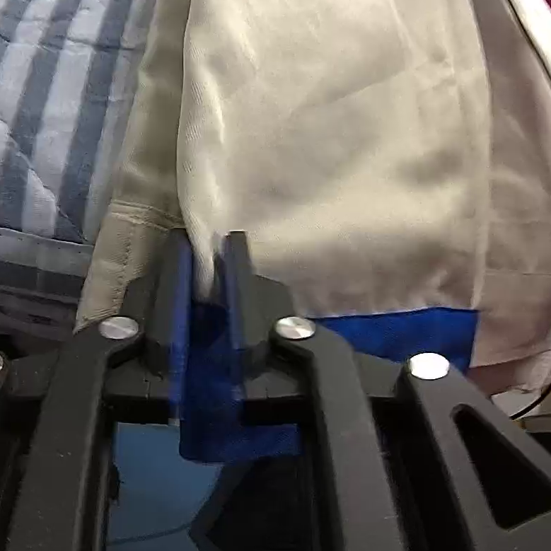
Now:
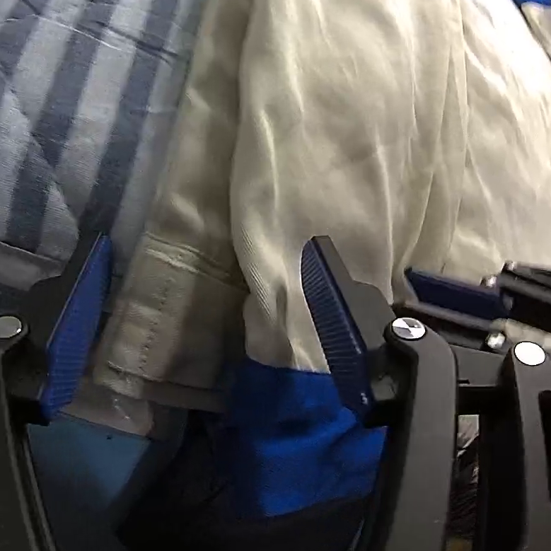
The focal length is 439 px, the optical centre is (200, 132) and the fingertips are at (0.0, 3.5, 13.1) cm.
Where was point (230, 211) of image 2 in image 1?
[177, 167]
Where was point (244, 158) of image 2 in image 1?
[186, 115]
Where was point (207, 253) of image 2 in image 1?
[165, 209]
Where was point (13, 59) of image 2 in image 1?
out of view
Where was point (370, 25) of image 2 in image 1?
out of view
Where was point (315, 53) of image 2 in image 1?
[271, 12]
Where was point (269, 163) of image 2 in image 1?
[212, 112]
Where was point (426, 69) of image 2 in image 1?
[416, 5]
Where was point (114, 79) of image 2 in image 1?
[77, 79]
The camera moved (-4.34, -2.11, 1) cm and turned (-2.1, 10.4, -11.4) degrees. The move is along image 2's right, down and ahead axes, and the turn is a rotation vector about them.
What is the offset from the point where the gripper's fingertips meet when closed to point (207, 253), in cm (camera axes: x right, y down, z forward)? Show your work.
Same point in image 1: (165, 209)
Lens distortion: small
With the camera's turn undone = (165, 209) rotated by (2.1, -10.4, 11.4) degrees = (70, 178)
Parallax in x = 70 - 207 = -137 px
Pixels from centre = 70 - 200 = -130 px
Depth = (focal length * move right - pixels from centre * move ahead) / parallax = (439 * (-4.34) - (-130) * 1) / (-137) = (-1905.26 - (-130)) / (-137) = -1775.26 / (-137) = 13.0 cm
Right of the camera = (x - centre x) * depth / focal length = (207 - 200) * 13.0 / 439 = 0.2 cm
Down from the camera = (y - centre y) * depth / focal length = (253 - 132) * 13.0 / 439 = 3.6 cm
From the fingertips = (right, down, depth) - fingertips = (0.2, 3.6, 13.0) - (0.0, 3.5, 13.1) = (0.2, 0.1, -0.1) cm
Between the fingers? yes
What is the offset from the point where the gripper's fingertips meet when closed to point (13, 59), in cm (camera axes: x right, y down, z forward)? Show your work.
Same point in image 1: out of view, so can't triangulate
Depth ~ 12.9 cm
Right of the camera ~ -5.9 cm
Down from the camera ~ -2.3 cm
From the fingertips = (right, down, depth) - fingertips = (-5.9, -2.3, 12.9) - (0.0, 3.5, 13.1) = (-5.9, -5.8, -0.2) cm
Between the fingers? no
